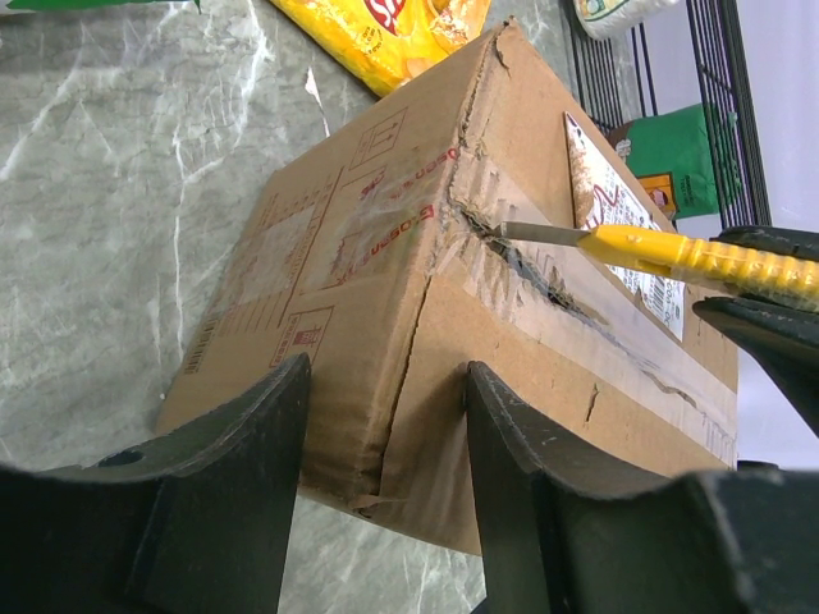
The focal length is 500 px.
If the white shipping label seen at (595, 178) were moved to the other side of the yellow knife seen at (786, 280), which way would it travel in the picture, left or right? Right
In a depth map from this camera where larger values mean farther, would the yellow knife seen at (786, 280) have a smaller value than the white shipping label seen at (595, 178)? Yes
To tow the yellow knife seen at (786, 280) further from the centre of the photo, which side of it should the rope be tied to, left or right? Right
